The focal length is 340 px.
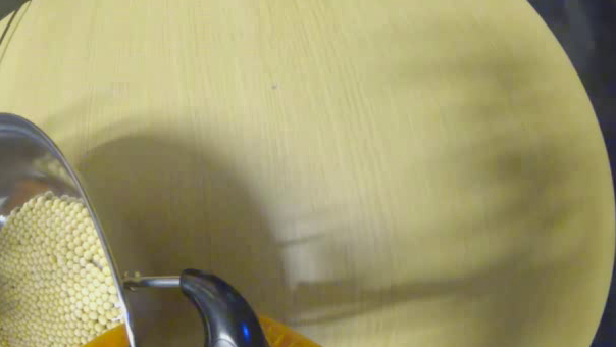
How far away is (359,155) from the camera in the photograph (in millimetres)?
195

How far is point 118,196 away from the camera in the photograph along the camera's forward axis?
211mm

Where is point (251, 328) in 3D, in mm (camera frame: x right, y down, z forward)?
(-15, 57, 97)

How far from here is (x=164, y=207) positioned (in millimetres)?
204

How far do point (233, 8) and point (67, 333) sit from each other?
31.6 centimetres

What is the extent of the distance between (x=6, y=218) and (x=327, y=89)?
0.909 ft

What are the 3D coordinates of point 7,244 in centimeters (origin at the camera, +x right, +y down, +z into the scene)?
(-23.8, 6.7, 17.9)

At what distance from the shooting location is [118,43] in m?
0.253

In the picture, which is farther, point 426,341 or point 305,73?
point 305,73

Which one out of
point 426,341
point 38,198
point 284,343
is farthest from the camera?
point 38,198

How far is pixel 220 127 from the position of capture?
0.697ft

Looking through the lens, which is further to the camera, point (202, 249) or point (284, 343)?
point (202, 249)

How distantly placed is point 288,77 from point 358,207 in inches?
4.18

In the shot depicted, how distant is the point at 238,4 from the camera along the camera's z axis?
0.240 meters

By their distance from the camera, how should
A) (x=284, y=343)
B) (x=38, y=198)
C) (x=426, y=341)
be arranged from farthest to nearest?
(x=38, y=198), (x=426, y=341), (x=284, y=343)

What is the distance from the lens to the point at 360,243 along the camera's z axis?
182 mm

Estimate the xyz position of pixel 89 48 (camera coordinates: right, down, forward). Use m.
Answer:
(-0.210, -0.153, 0.261)

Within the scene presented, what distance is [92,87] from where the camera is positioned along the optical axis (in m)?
0.244

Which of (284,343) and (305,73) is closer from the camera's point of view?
(284,343)

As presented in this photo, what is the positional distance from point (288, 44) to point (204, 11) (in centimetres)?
9.1

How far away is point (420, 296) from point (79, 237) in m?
0.222

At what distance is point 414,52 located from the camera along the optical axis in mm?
207

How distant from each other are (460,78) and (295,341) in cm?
19.8
